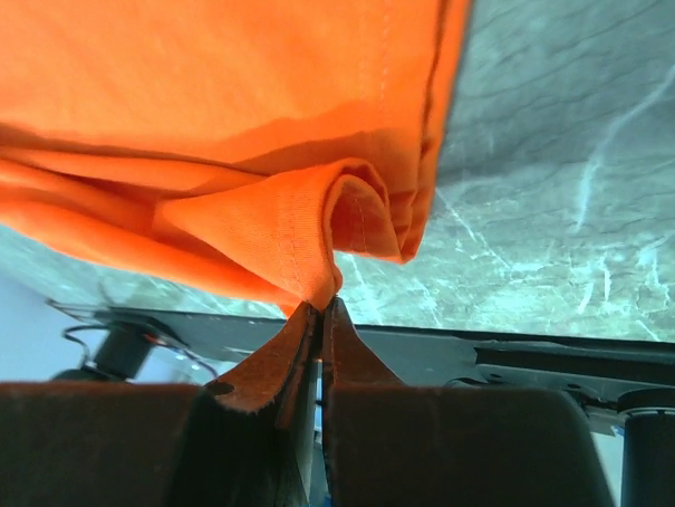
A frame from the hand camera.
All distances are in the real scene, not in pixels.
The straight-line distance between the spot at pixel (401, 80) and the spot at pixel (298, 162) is 0.052m.
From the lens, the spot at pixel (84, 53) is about 0.146m away.
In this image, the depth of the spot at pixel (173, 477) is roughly 0.030m.
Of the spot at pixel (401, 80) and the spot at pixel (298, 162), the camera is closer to the spot at pixel (401, 80).
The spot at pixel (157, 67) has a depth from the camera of 0.139m.
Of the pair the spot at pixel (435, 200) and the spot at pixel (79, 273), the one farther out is the spot at pixel (79, 273).
